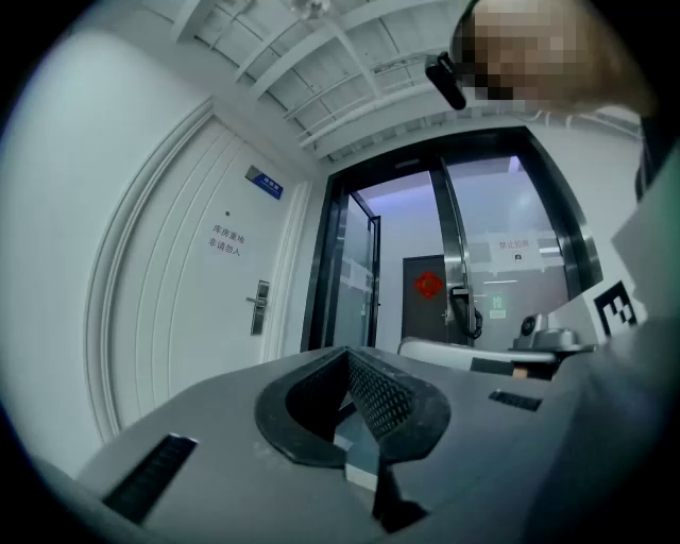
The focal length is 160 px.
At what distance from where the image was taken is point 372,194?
4.138m

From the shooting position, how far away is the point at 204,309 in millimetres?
610

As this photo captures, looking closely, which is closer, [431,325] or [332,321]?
[332,321]

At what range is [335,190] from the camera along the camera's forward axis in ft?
4.732

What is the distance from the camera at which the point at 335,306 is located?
1.139m

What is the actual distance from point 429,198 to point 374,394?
4440 mm

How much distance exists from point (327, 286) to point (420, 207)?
356.6 cm

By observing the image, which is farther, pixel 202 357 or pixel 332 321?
pixel 332 321

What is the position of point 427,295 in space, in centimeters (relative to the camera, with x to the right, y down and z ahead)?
(175.7, 51.6, 300.6)

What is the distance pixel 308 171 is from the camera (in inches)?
49.23

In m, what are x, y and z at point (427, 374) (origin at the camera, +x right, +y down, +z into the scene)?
(0.043, 0.052, 0.066)

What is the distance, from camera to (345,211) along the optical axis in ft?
4.555

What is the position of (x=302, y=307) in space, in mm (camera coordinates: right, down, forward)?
(-275, 263, 1102)

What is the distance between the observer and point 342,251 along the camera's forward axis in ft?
4.220

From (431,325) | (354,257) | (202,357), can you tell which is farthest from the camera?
(431,325)

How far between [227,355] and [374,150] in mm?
1947

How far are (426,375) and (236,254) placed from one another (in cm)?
93.8

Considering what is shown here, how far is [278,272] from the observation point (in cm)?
96.1

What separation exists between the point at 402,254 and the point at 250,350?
3.430m

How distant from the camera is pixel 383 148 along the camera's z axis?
126.8 cm

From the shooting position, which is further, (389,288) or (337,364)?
(389,288)

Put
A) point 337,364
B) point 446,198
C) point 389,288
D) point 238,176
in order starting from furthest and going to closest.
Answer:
point 389,288 → point 446,198 → point 238,176 → point 337,364

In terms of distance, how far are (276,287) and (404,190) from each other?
14.009ft
